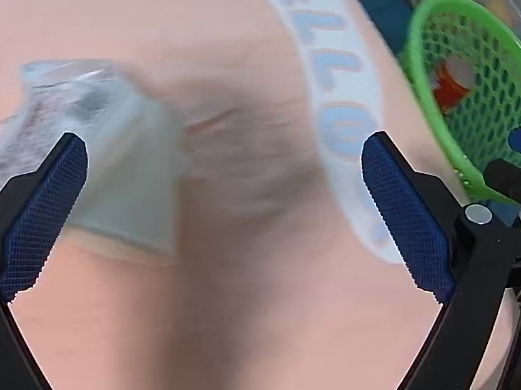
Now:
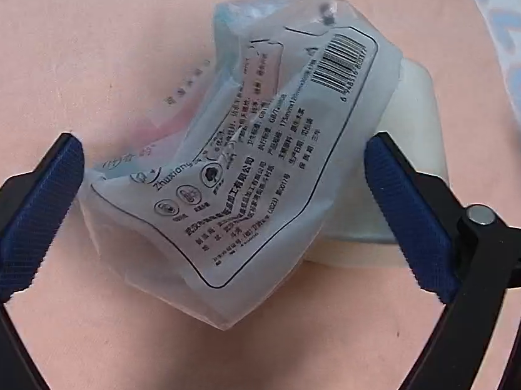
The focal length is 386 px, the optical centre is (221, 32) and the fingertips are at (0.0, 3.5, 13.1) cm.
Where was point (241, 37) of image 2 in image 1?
[29, 85]
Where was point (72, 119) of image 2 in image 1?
out of view
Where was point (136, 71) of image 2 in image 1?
out of view
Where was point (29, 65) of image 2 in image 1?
out of view
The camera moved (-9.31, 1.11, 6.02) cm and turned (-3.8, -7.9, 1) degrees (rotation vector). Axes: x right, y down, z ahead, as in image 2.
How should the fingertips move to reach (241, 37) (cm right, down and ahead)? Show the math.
In image 1: (29, 85)
Lens distortion: too large to triangulate
Depth by eye ≈ 13.8 cm
Right of the camera = (x - centre x) · depth / focal length = (241 - 221) · 13.8 / 386 = 0.7 cm
Down from the camera = (y - centre y) · depth / focal length = (37 - 32) · 13.8 / 386 = 0.2 cm
From the fingertips = (right, down, depth) - fingertips = (0.7, 0.2, 13.8) - (0.0, 3.5, 13.1) = (0.7, -3.3, 0.7) cm
Between the fingers? no
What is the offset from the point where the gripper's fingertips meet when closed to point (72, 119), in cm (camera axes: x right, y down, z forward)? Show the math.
In image 1: out of view, so can't triangulate
Depth by eye ≈ 17.5 cm
Right of the camera ≈ -7.3 cm
Down from the camera ≈ 4.2 cm
From the fingertips = (right, down, depth) - fingertips = (-7.3, 4.2, 17.5) - (0.0, 3.5, 13.1) = (-7.3, 0.7, 4.4) cm
Between the fingers? no
